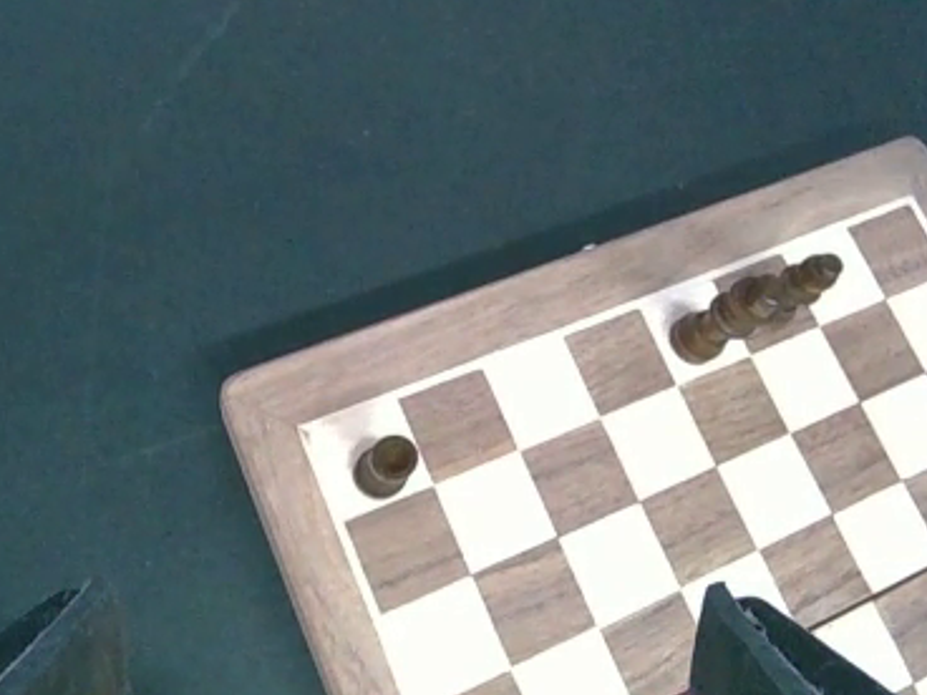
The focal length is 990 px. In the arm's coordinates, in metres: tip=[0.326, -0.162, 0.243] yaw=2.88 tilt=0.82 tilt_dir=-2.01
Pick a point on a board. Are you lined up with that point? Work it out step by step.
Board: at (500, 613)
Spot straight below the gripper: (284, 664)
Error right in the picture ~ 0.063 m
Error up in the picture ~ 0.015 m
Picture right, in the arm's axes = (cos(yaw), sin(yaw)) = (cos(2.88), sin(2.88)) = (-0.966, 0.259)
Picture up, in the arm's axes = (-sin(yaw), cos(yaw)) = (-0.259, -0.966)
Move = error right * picture right + error up * picture up = 0.063 * (-0.966, 0.259) + 0.015 * (-0.259, -0.966) = (-0.065, 0.002) m
Goal = tip + move = (0.326, -0.162) + (-0.065, 0.002) = (0.261, -0.160) m
Distance to move = sqrt((-0.065)**2 + 0.002**2) = 0.065 m
Lined up (within 0.02 m)? 0.065 >= 0.02, so no
